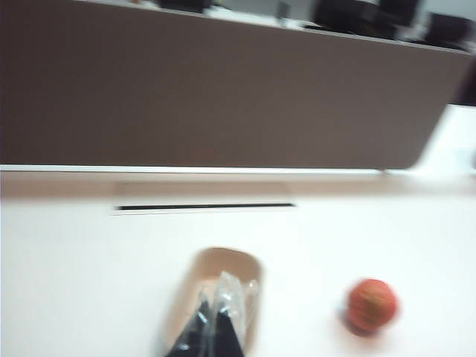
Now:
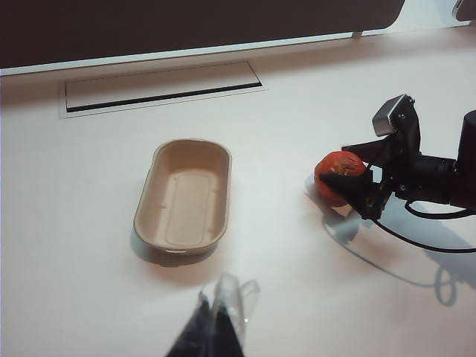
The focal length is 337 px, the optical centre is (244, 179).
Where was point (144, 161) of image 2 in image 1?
[180, 263]
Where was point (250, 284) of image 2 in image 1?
out of view
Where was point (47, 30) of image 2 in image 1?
[117, 139]
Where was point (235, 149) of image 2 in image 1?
[268, 264]
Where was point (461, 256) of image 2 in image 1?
out of view
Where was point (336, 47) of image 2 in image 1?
[363, 181]
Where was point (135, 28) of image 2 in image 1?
[190, 146]
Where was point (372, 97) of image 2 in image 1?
[400, 230]
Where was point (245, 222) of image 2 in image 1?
[275, 343]
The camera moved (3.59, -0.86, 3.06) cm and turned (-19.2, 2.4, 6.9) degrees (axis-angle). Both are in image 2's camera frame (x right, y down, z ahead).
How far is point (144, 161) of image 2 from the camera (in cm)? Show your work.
Match in image 1: (180, 263)
Lens distortion: small
With the camera's turn undone = (180, 263) rotated by (19.2, -2.4, -6.9) degrees = (171, 157)
Parallax in x = 171 − 144 = 27 px
Pixels from centre = 171 − 244 = -73 px
Depth = (focal length × move right − pixels from centre × move ahead) / parallax = (337 × 3.59 − (-73) × 3.06) / 27 = (1209.83 − (-223.38)) / 27 = 1433.21 / 27 = 53.1 cm
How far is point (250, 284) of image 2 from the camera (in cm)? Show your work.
Match in image 1: out of view, so can't triangulate
Estimated depth ≈ 41.9 cm
